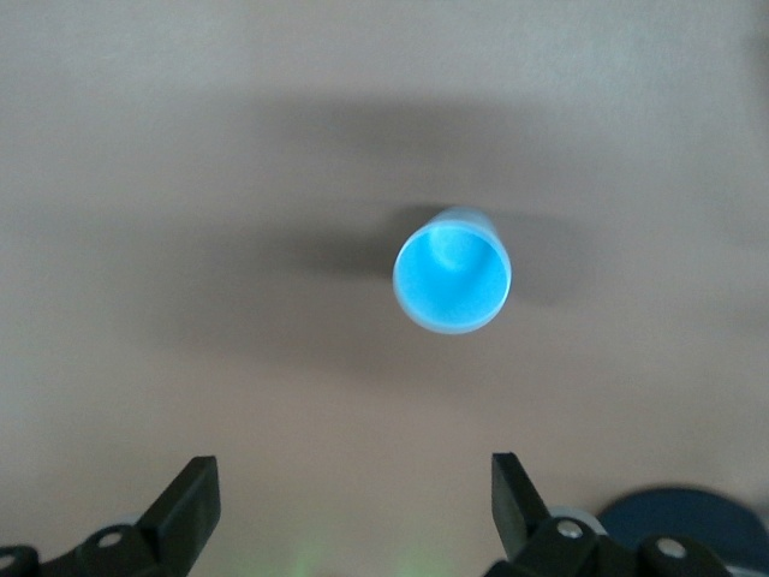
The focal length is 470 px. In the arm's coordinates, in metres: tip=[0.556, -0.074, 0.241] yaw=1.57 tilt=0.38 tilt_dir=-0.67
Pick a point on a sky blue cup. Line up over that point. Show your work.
Sky blue cup: at (452, 273)
Where the gripper would land: (442, 246)
Error right in the image: about 0.009 m
Error up in the image: about -0.023 m
Image right, in the arm's axes = (cos(yaw), sin(yaw)) = (cos(1.57), sin(1.57)) = (0.001, 1.000)
Image up, in the arm's axes = (-sin(yaw), cos(yaw)) = (-1.000, 0.001)
Move = error right * image right + error up * image up = 0.009 * (0.001, 1.000) + (-0.023) * (-1.000, 0.001) = (0.023, 0.009) m
Goal = tip + move = (0.556, -0.074) + (0.023, 0.009) = (0.579, -0.065) m
Distance to move = sqrt(0.023^2 + 0.009^2) = 0.025 m
Lined up already (within 0.02 m)? 0.025 >= 0.02, so no
